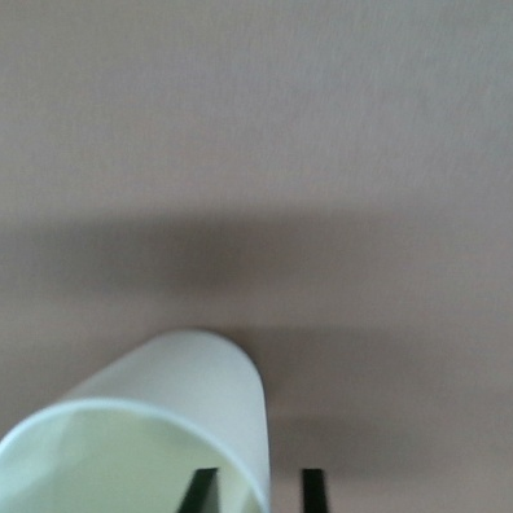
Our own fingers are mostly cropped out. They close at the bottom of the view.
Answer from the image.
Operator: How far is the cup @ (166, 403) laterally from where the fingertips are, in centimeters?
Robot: 2.2 cm left
